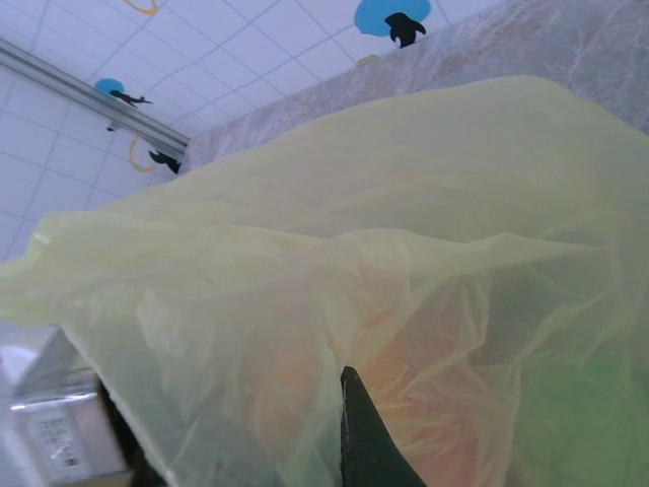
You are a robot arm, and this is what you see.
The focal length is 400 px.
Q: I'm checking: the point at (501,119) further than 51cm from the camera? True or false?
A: False.
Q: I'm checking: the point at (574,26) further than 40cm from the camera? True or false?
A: False.
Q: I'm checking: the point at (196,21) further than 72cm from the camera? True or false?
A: False.
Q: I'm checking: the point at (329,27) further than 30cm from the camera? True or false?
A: True.
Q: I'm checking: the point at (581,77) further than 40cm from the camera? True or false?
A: False.
